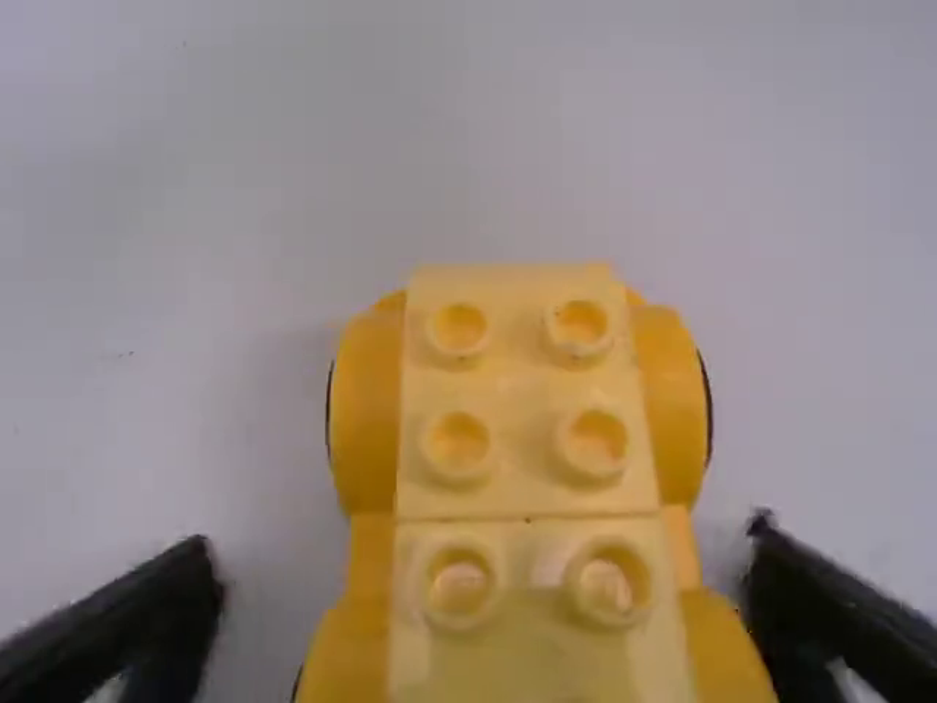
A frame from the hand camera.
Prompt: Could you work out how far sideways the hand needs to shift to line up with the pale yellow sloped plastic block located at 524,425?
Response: 0.5 cm right.

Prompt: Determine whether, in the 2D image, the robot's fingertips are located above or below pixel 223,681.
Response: Above.

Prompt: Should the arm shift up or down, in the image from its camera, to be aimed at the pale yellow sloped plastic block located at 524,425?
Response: Up.

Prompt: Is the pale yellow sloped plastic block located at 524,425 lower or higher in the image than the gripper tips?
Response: Higher.

